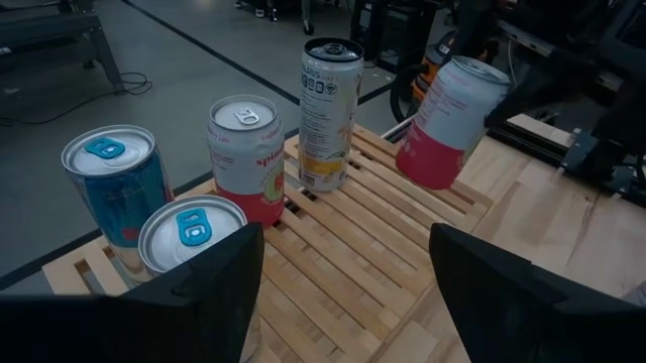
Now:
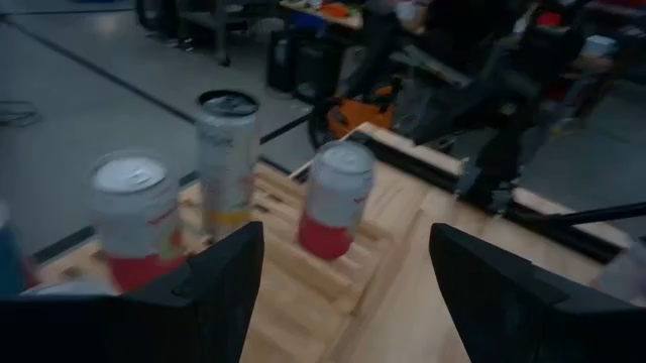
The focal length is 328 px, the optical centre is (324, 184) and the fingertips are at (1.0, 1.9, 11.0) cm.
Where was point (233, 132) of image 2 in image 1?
[336, 78]
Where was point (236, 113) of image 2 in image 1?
[340, 59]
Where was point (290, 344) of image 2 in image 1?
[380, 291]
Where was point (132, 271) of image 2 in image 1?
[244, 206]
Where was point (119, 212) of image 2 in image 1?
[234, 149]
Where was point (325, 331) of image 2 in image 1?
[416, 284]
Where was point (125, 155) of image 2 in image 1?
[238, 100]
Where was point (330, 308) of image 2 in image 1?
[424, 261]
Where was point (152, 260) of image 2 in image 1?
[260, 199]
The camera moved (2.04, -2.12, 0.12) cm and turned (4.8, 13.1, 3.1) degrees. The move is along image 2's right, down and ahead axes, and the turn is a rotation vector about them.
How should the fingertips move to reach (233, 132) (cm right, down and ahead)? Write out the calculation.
Same point in image 1: (336, 78)
Lens distortion: small
Without the rotation = (336, 78) rotated by (-4.8, -13.1, -3.1) degrees = (256, 107)
Parallax in y = 107 - 132 = -25 px
Pixels from centre = 107 - 184 = -77 px
Depth = (focal length · move down - pixels from centre · move ahead) / parallax = (328 · (-2.12) - (-77) · 0.12) / (-25) = (-695.36 - (-9.24)) / (-25) = -686.12 / (-25) = 27.4 cm
Right of the camera = (x - centre x) · depth / focal length = (233 - 324) · 27.4 / 328 = -7.6 cm
Down from the camera = (y - centre y) · depth / focal length = (132 - 184) · 27.4 / 328 = -4.3 cm
From the fingertips = (right, down, depth) - fingertips = (-7.6, -4.3, 27.4) - (1.0, 1.9, 11.0) = (-8.6, -6.2, 16.4) cm
Between the fingers? no
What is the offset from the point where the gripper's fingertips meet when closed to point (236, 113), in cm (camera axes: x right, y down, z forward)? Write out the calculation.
Same point in image 1: (340, 59)
Lens distortion: small
Without the rotation = (340, 59) rotated by (-4.8, -13.1, -3.1) degrees = (259, 89)
Parallax in y = 89 - 113 = -24 px
Pixels from centre = 89 - 184 = -95 px
Depth = (focal length · move down - pixels from centre · move ahead) / parallax = (328 · (-2.12) - (-95) · 0.12) / (-24) = (-695.36 - (-11.4)) / (-24) = -683.96 / (-24) = 28.5 cm
Right of the camera = (x - centre x) · depth / focal length = (236 - 324) · 28.5 / 328 = -7.6 cm
Down from the camera = (y - centre y) · depth / focal length = (113 - 184) · 28.5 / 328 = -6.2 cm
From the fingertips = (right, down, depth) - fingertips = (-7.6, -6.2, 28.5) - (1.0, 1.9, 11.0) = (-8.6, -8.1, 17.5) cm
Between the fingers? no
